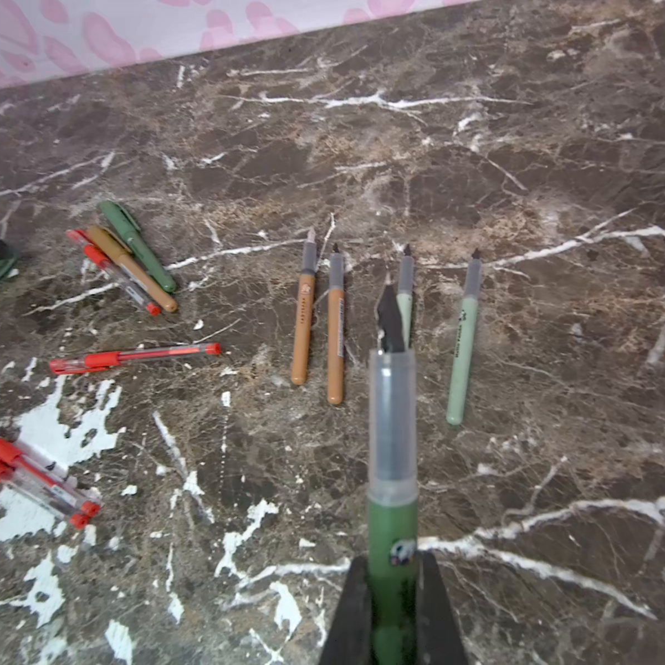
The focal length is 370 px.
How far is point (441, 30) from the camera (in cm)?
39.0
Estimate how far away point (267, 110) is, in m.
0.392
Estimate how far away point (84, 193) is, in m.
0.396
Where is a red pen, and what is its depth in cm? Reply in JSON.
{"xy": [97, 361], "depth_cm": 29.9}
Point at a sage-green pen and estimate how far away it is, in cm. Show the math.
Location: (470, 303)
Edge pixels: (453, 425), (477, 249)
Span in pixels = sqrt((477 - 453)**2 + (425 - 249)**2) = 178 px
Physical span ~ 12.2 cm
Distance from the camera = focal length * physical span / span in pixels = 370 * 12.2 / 178 = 25.4 cm
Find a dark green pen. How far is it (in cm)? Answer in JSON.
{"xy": [127, 229], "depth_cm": 34.7}
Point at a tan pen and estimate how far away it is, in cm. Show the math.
Location: (304, 308)
Edge pixels: (297, 384), (312, 228)
Span in pixels = sqrt((312 - 297)**2 + (384 - 228)**2) = 157 px
Physical span ~ 12.3 cm
Distance from the camera = focal length * physical span / span in pixels = 370 * 12.3 / 157 = 29.0 cm
